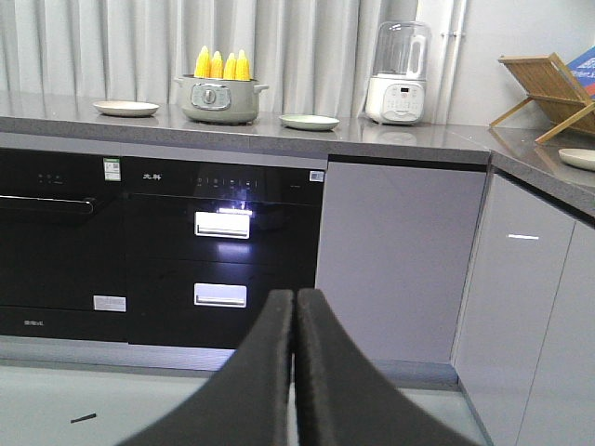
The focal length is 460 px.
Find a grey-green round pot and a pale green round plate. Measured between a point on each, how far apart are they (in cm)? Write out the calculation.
Grey-green round pot: at (219, 99), depth ≈ 136.5 cm
Pale green round plate: at (310, 123), depth ≈ 141.3 cm
Difference in the image plane ≈ 27.5 cm
Depth difference = 141.3 − 136.5 = 4.8 cm
Straight-line distance = √(difference in the image plane² + depth difference²) = √(27.5² + 4.8²) = 27.9 cm
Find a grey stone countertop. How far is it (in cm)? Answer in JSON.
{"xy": [390, 139], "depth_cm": 138.3}
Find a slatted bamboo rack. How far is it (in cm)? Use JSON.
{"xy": [548, 88], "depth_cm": 158.5}
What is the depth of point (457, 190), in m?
1.34
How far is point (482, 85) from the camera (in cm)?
186.3
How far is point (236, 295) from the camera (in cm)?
146.6
